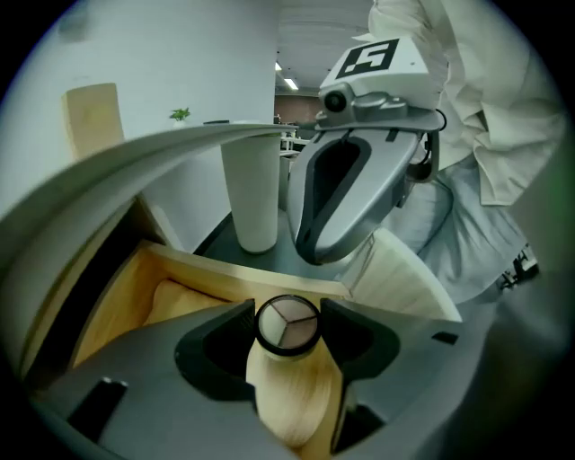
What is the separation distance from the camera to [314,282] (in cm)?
13.0

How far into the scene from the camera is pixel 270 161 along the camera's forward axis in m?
0.55

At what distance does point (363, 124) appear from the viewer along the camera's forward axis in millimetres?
96

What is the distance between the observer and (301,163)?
0.12m

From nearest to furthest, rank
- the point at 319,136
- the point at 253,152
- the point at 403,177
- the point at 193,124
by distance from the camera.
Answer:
the point at 403,177, the point at 319,136, the point at 253,152, the point at 193,124

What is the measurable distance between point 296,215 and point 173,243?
209 mm

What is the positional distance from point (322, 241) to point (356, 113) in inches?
4.83

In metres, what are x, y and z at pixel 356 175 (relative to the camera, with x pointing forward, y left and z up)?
(0.089, -0.050, 0.041)

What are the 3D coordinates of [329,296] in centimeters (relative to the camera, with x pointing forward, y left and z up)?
(12.2, -4.1, -6.3)

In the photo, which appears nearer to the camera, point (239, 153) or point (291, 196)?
point (291, 196)

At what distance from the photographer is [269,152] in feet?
1.69

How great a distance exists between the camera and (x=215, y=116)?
662 mm

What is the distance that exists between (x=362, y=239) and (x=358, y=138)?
88 mm

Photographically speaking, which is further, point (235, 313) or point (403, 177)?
point (403, 177)

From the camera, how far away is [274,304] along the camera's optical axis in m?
0.07

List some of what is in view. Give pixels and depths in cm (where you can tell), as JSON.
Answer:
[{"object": "open drawer", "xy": [117, 296]}, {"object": "makeup compact", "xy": [287, 325], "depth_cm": 6.5}]

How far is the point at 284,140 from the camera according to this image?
10.102 ft

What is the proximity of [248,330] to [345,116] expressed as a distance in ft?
0.60
